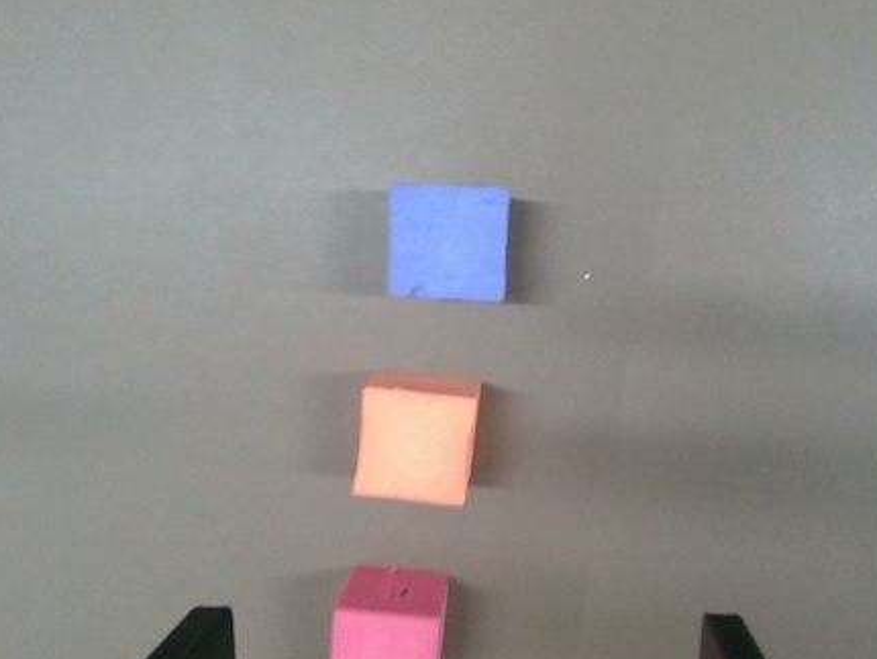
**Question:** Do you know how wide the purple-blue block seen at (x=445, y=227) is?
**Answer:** approx. 6.0cm

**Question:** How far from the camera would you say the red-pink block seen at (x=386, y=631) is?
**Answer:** approx. 44.6cm

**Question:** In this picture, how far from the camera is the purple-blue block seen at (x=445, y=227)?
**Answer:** approx. 41.1cm

